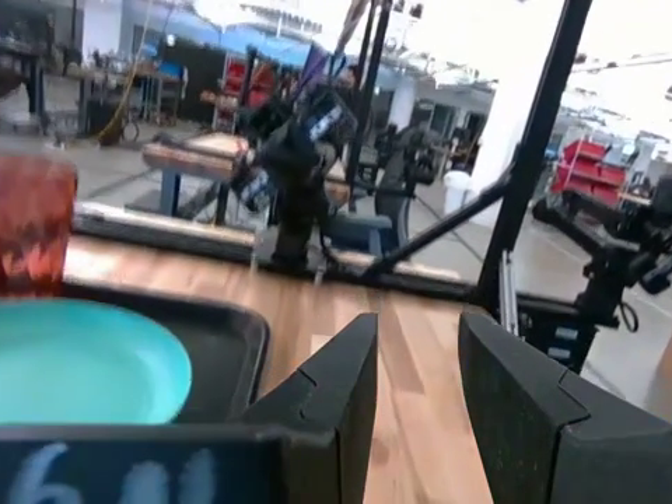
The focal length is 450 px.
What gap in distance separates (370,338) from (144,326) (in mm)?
422

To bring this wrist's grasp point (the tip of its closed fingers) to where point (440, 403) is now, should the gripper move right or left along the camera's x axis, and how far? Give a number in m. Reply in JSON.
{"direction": "right", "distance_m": 0.095}

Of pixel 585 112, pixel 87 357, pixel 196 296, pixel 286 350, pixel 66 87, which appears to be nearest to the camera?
pixel 87 357

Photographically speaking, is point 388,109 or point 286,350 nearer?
point 286,350

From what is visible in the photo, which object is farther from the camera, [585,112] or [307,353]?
[585,112]

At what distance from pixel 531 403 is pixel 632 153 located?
18.108 feet

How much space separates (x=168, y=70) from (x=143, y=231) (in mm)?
4769

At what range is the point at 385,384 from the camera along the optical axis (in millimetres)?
512

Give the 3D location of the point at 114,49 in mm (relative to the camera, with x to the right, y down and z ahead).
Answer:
(-2278, -2095, 4937)

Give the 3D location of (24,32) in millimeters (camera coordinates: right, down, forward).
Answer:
(-3025, -2144, 4757)

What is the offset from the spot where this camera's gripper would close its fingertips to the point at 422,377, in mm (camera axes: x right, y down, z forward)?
(83, 131, 432)

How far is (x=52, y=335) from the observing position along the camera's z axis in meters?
0.456

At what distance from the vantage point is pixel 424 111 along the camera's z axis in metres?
5.092

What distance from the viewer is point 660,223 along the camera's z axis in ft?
2.584

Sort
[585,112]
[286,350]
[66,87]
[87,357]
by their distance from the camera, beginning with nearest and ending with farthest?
[87,357]
[286,350]
[585,112]
[66,87]

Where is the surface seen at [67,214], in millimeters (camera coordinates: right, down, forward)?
(-272, -38, 492)

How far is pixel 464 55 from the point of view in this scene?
491.6cm

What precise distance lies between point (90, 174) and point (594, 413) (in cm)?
448.8

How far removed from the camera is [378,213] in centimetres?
221.4

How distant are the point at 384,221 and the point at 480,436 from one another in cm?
207.1

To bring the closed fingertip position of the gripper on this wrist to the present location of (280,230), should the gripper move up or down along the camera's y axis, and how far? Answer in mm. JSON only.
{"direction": "up", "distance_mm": 56}

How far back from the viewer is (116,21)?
15.995 ft

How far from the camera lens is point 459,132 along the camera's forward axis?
509.1 centimetres

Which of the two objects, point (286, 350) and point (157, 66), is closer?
point (286, 350)

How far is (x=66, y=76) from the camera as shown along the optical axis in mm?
4947

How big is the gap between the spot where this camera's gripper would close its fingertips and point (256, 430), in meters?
0.077

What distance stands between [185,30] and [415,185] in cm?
404.7
